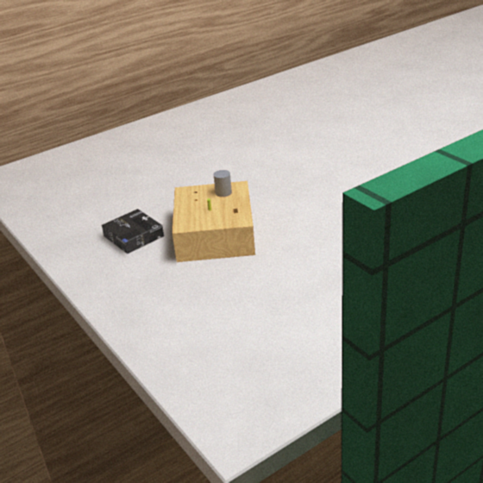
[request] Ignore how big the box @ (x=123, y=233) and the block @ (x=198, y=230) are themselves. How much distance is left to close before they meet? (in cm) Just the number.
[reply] 1.8
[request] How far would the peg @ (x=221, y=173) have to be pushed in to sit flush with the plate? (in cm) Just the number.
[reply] 3.0
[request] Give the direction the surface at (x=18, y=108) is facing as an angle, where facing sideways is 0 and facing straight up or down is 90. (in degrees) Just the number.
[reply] 0
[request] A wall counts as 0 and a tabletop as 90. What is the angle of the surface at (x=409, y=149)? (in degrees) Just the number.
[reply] 90
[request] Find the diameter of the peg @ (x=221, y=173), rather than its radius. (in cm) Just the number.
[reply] 2.3
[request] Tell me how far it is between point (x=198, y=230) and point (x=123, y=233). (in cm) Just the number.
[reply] 11.8
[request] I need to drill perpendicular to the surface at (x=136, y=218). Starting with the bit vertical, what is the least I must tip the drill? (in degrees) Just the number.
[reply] 0
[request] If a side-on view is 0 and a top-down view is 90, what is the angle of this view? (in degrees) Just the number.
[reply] 34
